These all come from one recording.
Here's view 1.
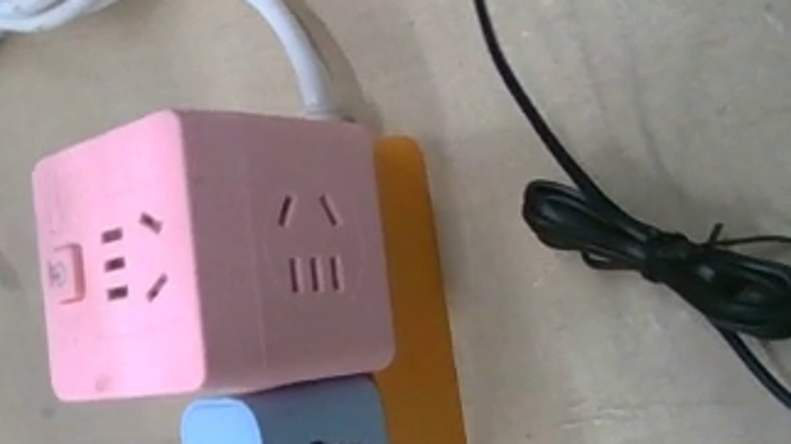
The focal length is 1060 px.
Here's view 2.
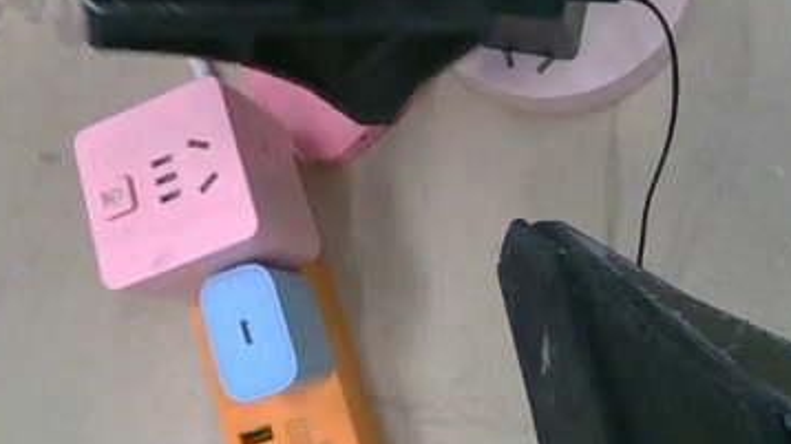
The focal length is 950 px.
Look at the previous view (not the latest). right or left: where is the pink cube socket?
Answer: left
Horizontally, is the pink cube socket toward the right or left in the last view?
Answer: left
